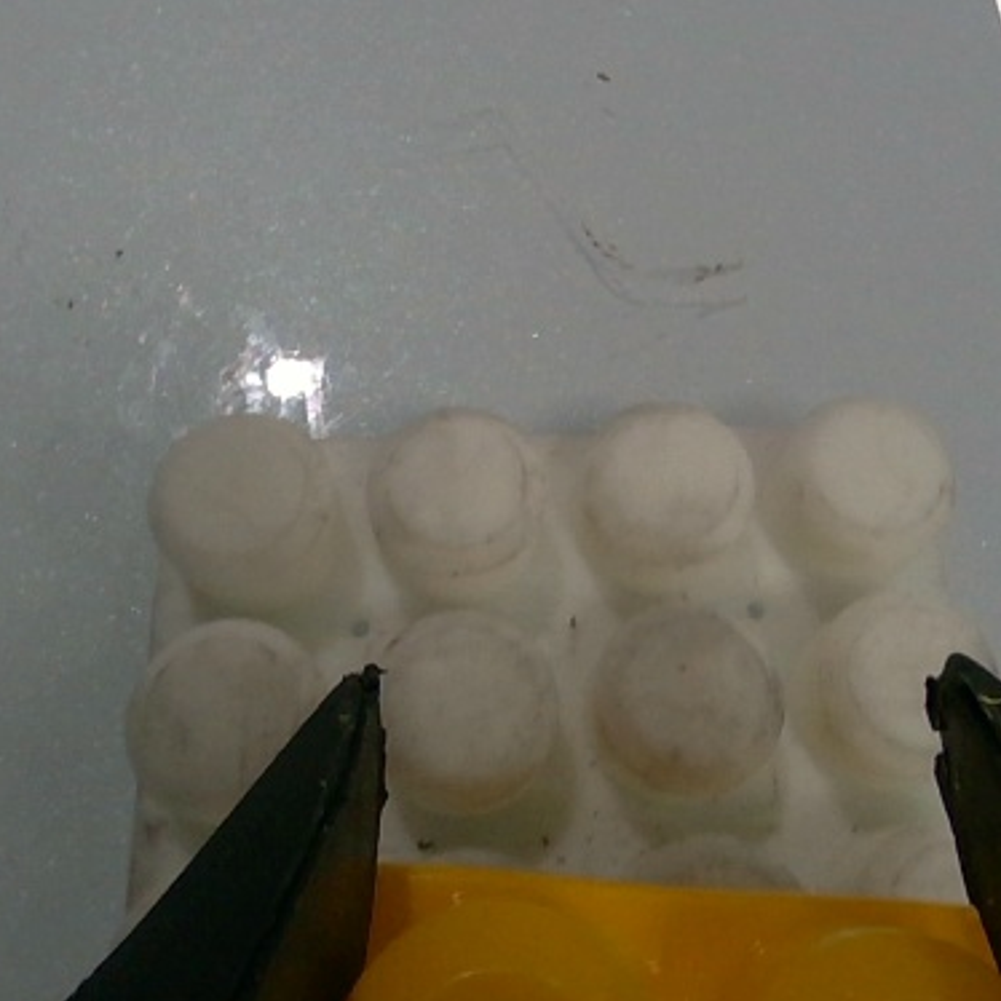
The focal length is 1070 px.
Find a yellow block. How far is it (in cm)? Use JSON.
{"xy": [667, 994], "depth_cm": 8.0}
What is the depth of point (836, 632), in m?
0.14
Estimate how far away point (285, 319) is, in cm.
19.7
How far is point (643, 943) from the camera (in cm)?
8.2
